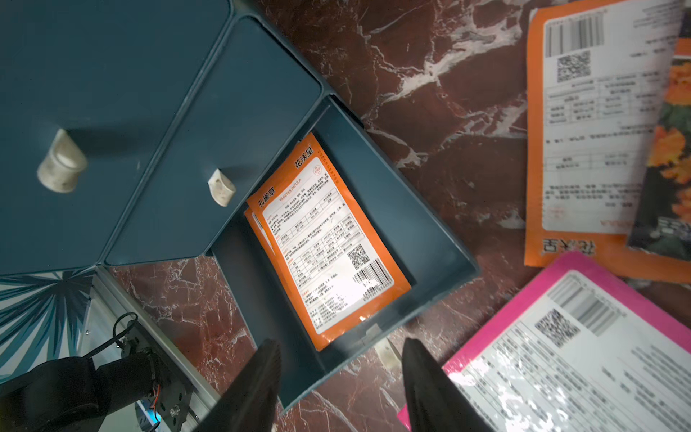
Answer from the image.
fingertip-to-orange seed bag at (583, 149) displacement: Right: 159 mm; up: 51 mm; forward: 98 mm.
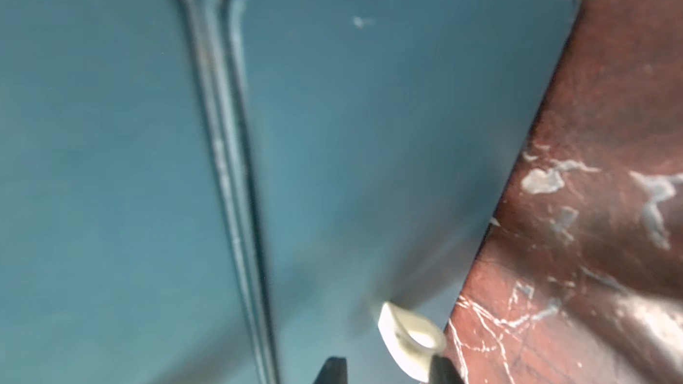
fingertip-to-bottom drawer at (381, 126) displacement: Left: 1 mm; up: 69 mm; back: 1 mm.
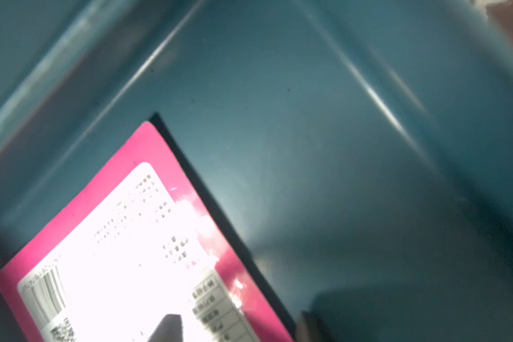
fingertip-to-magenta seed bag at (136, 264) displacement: Left: 38 mm; up: 6 mm; forward: 20 mm.
